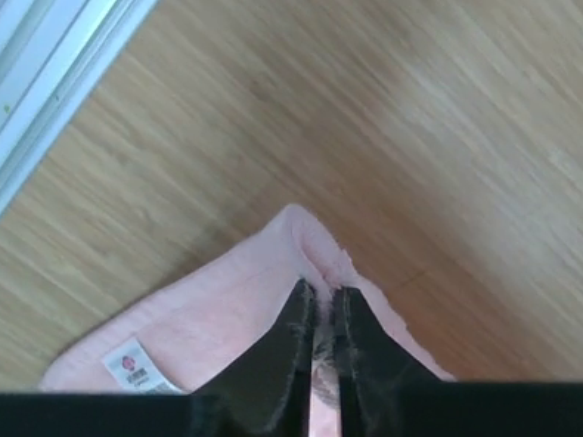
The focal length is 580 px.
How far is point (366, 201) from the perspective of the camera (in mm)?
285

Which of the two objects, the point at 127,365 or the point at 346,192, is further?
the point at 127,365

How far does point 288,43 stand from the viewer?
258 millimetres

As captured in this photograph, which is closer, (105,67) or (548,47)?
(548,47)

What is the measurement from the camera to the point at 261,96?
27.0 cm

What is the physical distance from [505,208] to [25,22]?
253 mm

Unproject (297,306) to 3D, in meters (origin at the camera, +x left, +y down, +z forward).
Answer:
(-0.001, 0.019, 0.124)

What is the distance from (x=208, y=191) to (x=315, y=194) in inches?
2.09

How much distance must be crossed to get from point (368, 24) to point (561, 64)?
8.7 cm

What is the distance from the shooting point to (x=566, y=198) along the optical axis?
10.64 inches

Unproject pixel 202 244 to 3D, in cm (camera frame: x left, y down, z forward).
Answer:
(4.6, 1.4, 30.7)

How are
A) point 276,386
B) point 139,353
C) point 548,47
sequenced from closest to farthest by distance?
point 276,386 < point 548,47 < point 139,353

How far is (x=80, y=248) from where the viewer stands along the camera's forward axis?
0.318m

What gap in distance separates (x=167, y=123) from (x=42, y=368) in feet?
0.588

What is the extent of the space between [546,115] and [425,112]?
0.181 ft

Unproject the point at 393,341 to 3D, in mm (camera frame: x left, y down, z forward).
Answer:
(-18, 22, 101)

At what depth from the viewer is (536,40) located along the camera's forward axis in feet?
0.796

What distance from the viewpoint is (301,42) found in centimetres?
25.7

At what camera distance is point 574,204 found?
271 mm

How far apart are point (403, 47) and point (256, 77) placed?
0.068 metres

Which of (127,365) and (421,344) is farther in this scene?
(127,365)

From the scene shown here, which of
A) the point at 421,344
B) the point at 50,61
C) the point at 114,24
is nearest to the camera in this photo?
the point at 114,24

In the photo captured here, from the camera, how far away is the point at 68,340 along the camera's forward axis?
346 millimetres
